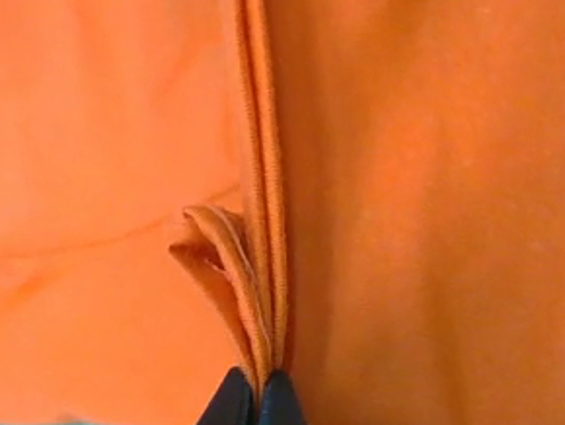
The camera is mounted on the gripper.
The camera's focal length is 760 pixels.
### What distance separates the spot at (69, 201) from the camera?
approximately 0.275 meters

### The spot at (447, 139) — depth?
approximately 0.182 meters

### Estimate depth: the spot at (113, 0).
approximately 0.264 meters

